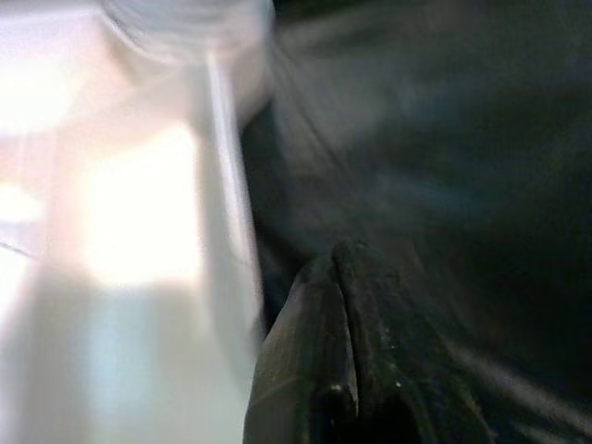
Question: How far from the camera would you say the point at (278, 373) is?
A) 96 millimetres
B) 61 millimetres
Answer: B)

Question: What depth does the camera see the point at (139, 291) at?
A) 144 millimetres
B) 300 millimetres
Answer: A)

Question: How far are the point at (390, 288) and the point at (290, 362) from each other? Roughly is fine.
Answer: 23 millimetres

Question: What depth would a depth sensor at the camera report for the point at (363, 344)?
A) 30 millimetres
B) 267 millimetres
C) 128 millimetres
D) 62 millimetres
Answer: D)

